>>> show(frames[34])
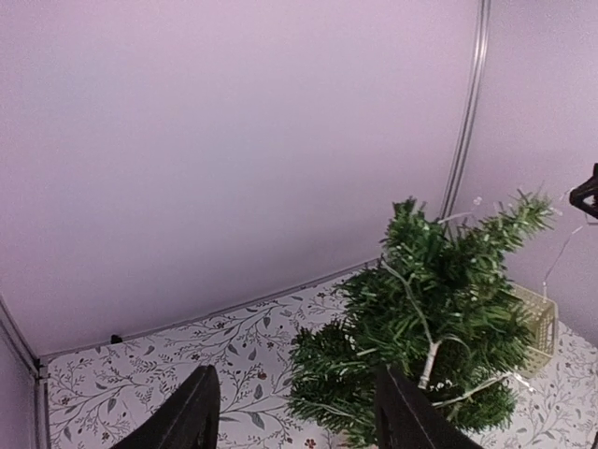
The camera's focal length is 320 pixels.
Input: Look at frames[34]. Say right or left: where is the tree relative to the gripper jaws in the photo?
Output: right
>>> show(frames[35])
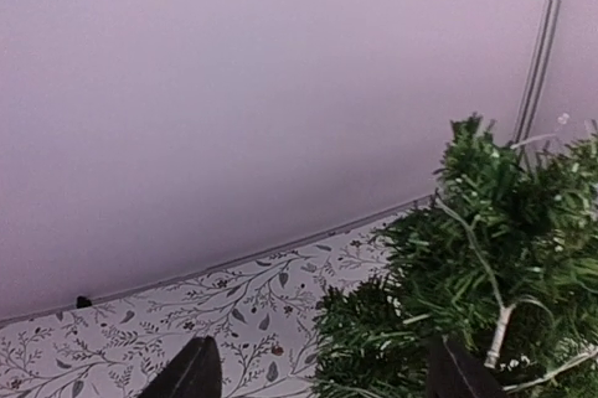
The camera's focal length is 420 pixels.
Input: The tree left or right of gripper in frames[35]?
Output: right
